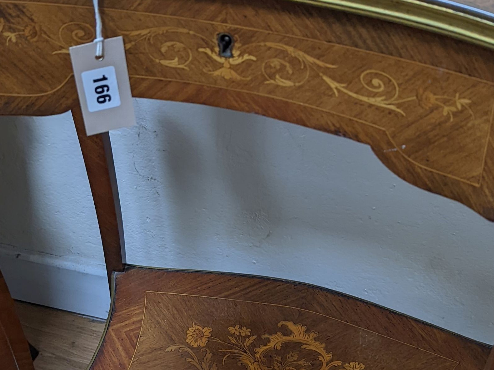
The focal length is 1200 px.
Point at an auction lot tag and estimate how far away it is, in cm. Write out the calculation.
Location: (103, 85)
Edge pixels: (94, 42), (111, 128)
Size in pixels = √((111 - 94)² + (128 - 42)²) = 88 px
True size ≈ 6.9 cm
Distance from the camera = focal length × true size / size in pixels = 1200 × 6.9 / 88 = 94.1 cm
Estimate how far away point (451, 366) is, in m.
1.304
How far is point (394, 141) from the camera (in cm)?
89.6
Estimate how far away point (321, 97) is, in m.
0.904
